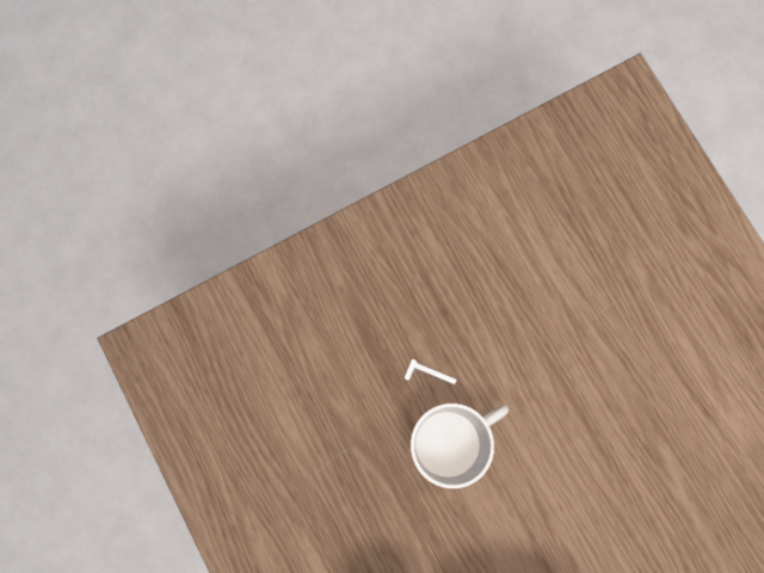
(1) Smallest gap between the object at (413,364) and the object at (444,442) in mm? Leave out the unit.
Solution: 27
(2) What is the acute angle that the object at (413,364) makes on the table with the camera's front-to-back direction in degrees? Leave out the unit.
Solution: 64
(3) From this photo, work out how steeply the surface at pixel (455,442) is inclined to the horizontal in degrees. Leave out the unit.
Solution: 0
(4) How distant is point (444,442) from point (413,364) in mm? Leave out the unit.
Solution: 95
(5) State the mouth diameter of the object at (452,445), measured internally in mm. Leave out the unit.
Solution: 81
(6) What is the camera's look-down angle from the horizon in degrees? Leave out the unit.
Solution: 80
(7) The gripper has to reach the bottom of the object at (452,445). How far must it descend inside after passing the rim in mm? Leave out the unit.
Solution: 73
